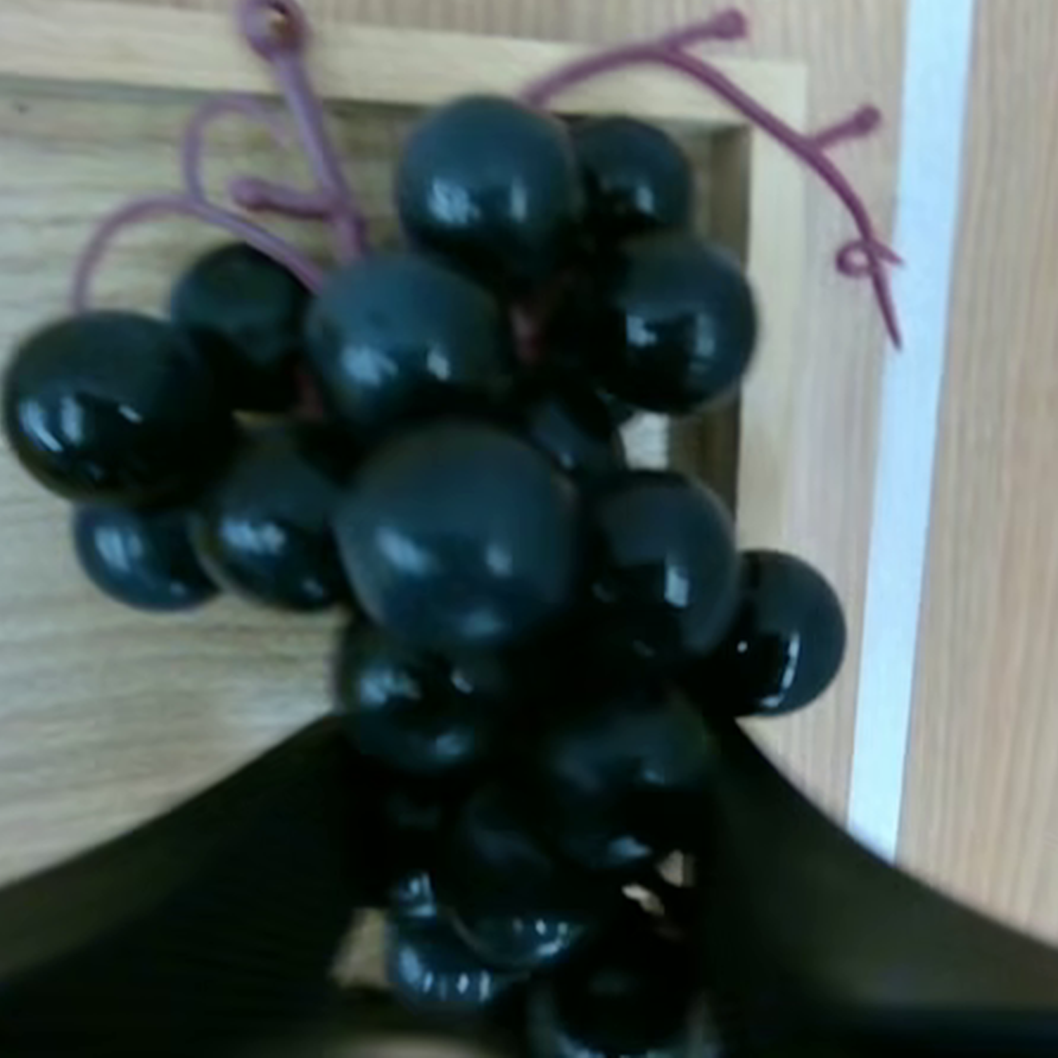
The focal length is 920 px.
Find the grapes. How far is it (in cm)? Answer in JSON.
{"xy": [463, 515], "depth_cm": 7.6}
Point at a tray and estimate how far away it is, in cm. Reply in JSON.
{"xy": [10, 157], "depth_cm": 11.2}
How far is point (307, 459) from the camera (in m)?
0.091
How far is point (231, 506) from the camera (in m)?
0.091
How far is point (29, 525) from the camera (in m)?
0.124
